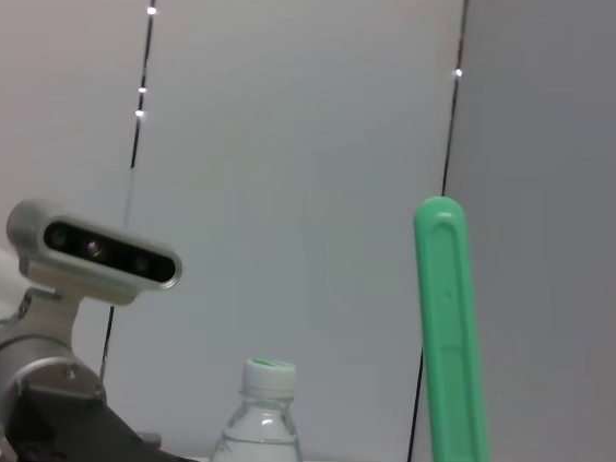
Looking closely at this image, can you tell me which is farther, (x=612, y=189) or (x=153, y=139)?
(x=153, y=139)

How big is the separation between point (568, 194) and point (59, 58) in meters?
0.563

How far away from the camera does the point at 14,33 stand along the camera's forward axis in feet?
2.368

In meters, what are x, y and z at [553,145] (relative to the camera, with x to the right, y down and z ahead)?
(0.262, -0.091, 0.717)

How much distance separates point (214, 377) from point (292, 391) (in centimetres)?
43.5

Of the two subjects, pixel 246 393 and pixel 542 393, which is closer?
pixel 246 393

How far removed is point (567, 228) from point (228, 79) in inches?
16.46

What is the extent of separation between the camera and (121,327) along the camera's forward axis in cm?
76.7

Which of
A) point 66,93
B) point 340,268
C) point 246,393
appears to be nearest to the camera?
point 246,393

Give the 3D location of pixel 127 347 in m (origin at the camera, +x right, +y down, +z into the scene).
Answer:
(-0.211, 0.136, 0.770)

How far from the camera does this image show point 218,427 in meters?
0.802

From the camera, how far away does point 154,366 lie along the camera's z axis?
2.555ft

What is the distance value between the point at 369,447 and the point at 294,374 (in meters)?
0.515

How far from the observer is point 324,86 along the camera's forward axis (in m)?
0.837

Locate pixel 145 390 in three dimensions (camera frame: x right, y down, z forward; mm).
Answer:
(-191, 188, 777)

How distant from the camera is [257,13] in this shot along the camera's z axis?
81.0 cm

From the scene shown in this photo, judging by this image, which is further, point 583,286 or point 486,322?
point 486,322

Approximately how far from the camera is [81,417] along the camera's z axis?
0.315m

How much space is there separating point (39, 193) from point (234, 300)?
251 mm

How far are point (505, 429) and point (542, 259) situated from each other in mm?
188

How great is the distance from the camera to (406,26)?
873 millimetres

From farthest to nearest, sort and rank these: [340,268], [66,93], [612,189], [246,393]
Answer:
[340,268] → [66,93] → [612,189] → [246,393]

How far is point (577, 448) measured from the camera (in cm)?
62.3
